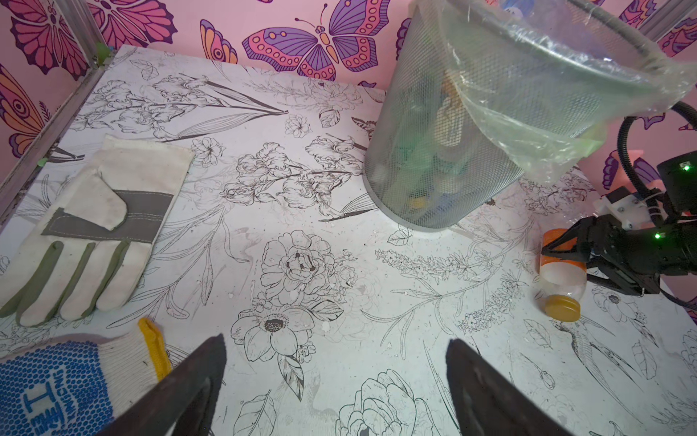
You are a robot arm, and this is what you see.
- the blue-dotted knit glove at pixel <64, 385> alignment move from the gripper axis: Left 258 mm and down 152 mm
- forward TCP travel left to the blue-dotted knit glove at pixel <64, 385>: 75 mm
